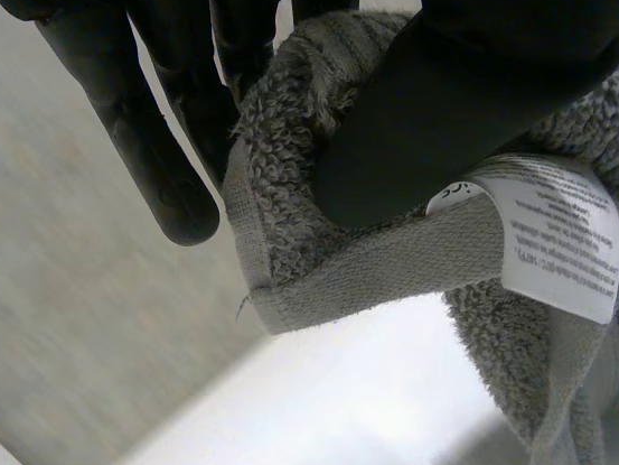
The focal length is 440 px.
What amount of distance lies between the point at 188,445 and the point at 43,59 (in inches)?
22.20

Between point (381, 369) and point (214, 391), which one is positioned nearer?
point (381, 369)

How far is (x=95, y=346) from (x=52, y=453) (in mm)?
166

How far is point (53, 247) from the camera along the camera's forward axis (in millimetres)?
627

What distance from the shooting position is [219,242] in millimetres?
710

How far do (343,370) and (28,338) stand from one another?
1.485ft

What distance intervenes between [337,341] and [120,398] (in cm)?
35.5

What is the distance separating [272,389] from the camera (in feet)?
1.901

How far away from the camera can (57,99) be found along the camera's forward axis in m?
0.619

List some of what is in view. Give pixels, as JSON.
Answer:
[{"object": "white care label", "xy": [559, 240]}]

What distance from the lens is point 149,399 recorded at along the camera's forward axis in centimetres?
68.3

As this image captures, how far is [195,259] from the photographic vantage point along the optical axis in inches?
27.47

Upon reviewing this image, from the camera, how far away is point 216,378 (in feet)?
2.172

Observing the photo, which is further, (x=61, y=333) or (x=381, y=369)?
(x=61, y=333)

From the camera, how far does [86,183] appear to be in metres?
0.638

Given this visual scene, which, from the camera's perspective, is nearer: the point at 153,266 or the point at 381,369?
the point at 381,369

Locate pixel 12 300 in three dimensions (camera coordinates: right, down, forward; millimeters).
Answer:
(-419, 97, 613)

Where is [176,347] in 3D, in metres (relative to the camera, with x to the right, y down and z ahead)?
(-0.212, 0.184, 0.694)
